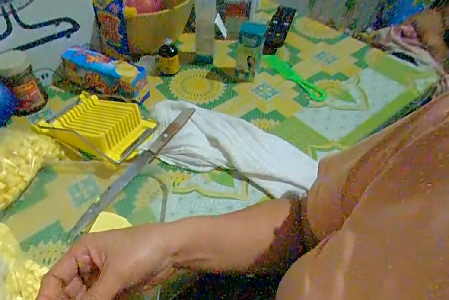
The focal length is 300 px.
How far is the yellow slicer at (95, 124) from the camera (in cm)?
51.6
